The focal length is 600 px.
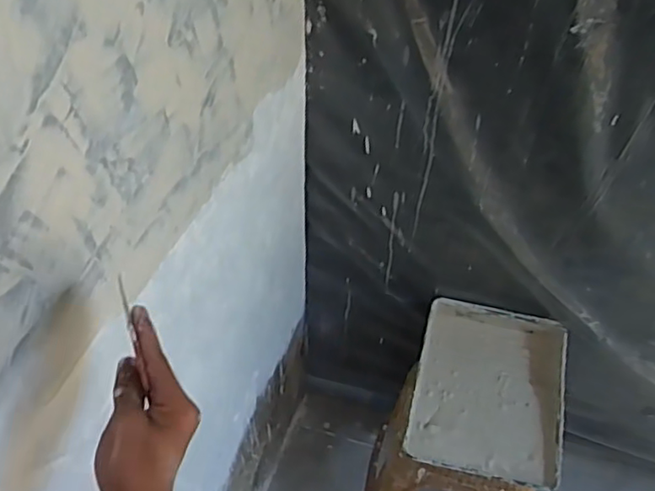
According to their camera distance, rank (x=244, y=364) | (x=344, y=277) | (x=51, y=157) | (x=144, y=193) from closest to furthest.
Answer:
(x=51, y=157), (x=144, y=193), (x=244, y=364), (x=344, y=277)

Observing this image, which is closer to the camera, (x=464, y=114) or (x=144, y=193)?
(x=144, y=193)

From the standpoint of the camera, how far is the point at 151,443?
42.2 centimetres

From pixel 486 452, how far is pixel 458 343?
8.77 inches

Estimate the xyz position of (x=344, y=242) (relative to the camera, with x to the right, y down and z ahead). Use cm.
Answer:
(3.4, -0.3, 119.4)

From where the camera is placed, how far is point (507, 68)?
2.812ft

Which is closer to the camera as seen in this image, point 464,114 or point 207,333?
point 207,333

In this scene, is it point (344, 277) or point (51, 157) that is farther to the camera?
point (344, 277)

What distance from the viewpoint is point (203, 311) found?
0.800m

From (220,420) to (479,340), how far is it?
52.7 cm

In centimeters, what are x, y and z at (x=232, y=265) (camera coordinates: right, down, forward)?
(-13.4, 3.1, 84.8)

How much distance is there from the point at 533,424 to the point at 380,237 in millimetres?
443

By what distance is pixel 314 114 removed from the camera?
1001 millimetres

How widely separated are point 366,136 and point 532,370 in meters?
0.558

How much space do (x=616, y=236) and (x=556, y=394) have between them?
0.313 m

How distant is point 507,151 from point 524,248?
0.684 feet

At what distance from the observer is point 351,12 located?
2.830 ft

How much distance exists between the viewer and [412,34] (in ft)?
2.820

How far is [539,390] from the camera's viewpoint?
1123 millimetres

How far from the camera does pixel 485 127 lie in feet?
3.047

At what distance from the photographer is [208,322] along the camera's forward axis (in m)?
0.824

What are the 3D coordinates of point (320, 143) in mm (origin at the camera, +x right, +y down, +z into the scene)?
(-11, -169, 1041)

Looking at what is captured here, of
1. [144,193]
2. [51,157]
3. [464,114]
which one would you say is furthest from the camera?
[464,114]
